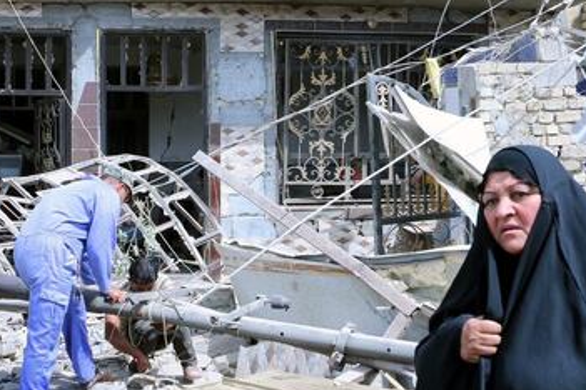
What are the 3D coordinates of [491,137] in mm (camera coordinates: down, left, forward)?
(-478, -1604, 8651)

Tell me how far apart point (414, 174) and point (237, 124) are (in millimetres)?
2825

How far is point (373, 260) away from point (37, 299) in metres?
2.81

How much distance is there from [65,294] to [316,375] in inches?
63.5

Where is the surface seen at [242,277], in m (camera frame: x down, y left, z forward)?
(0.65, 0.40, 8.11)

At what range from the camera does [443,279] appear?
7.27 metres

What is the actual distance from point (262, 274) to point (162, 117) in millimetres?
7301

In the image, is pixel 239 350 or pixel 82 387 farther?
pixel 239 350

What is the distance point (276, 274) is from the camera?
25.8 ft

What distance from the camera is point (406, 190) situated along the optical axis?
9920 mm

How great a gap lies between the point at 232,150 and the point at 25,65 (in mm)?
2635

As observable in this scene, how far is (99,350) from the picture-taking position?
25.8ft

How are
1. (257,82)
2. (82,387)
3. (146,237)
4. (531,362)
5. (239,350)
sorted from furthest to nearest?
(257,82) → (146,237) → (239,350) → (82,387) → (531,362)

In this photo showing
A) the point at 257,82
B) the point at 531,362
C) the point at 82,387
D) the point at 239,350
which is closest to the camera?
the point at 531,362

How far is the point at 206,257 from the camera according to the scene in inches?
447

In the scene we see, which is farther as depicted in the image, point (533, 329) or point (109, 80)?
point (109, 80)

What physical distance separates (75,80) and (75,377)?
602 cm

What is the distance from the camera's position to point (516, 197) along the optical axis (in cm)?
236

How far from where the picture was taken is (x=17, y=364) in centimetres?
721

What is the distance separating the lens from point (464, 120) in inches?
307

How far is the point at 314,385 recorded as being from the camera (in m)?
5.37

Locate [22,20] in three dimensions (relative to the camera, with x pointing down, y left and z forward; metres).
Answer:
(-2.00, 3.09, 11.36)
